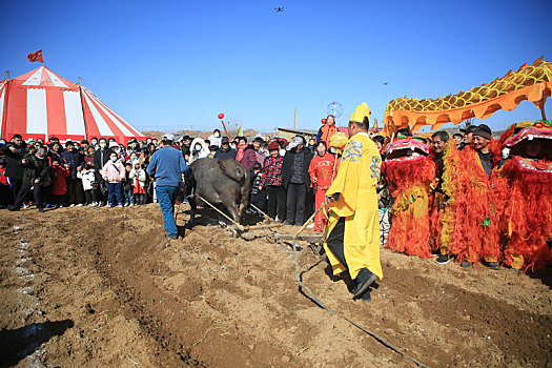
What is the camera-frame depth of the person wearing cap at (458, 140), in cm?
662.9
